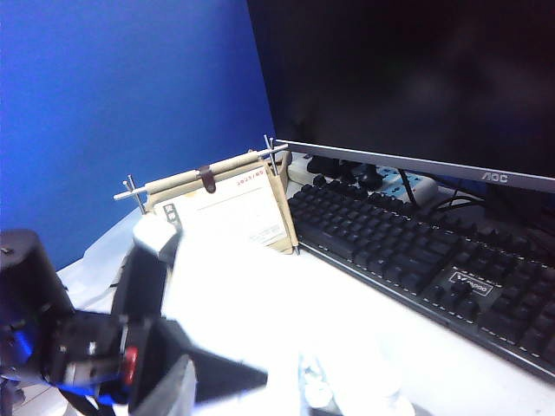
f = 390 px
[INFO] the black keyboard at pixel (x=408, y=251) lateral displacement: right 6.1 inches
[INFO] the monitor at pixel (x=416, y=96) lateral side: right
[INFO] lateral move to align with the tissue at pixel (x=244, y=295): left 0.8 inches
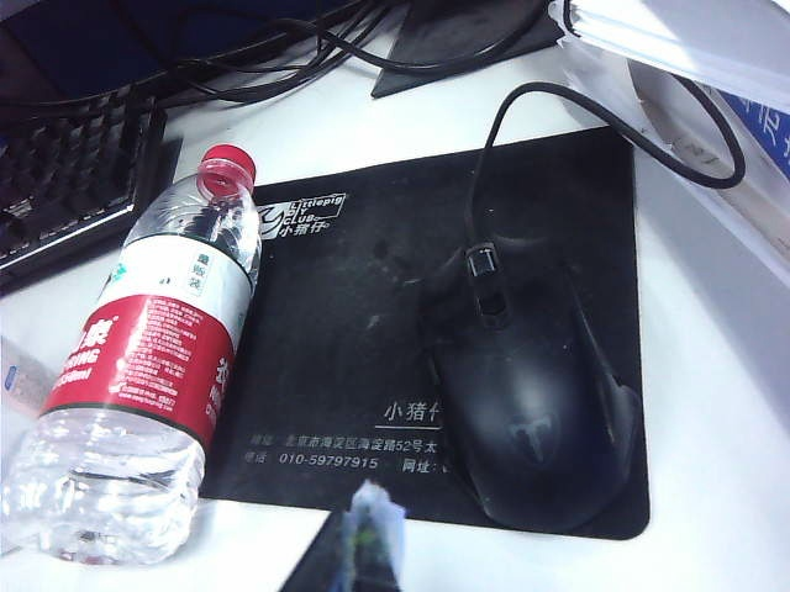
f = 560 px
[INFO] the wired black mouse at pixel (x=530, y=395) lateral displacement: right 1.8 inches
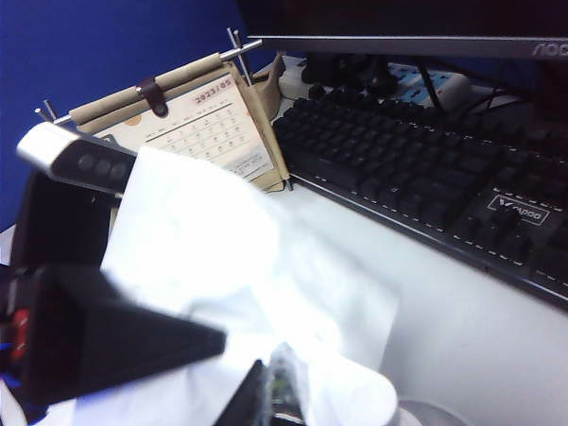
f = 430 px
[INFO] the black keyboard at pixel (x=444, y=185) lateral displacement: right 4.7 inches
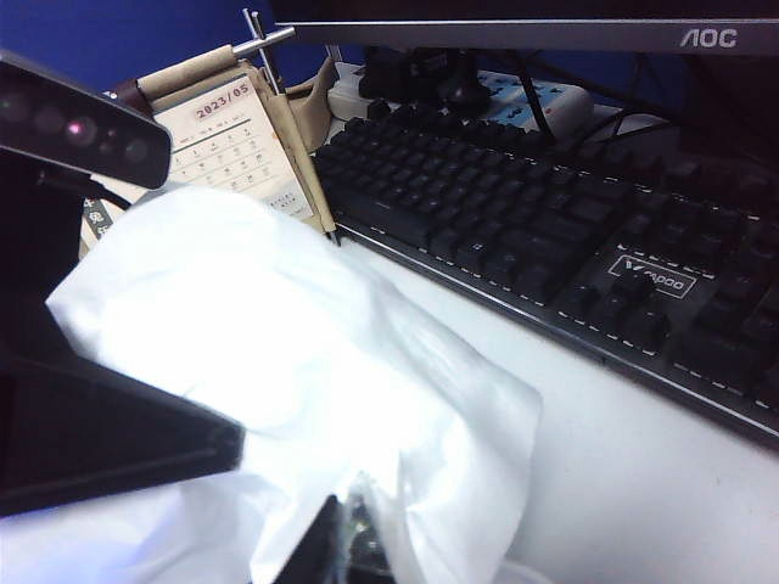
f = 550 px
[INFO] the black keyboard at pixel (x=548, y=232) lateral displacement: right 3.4 inches
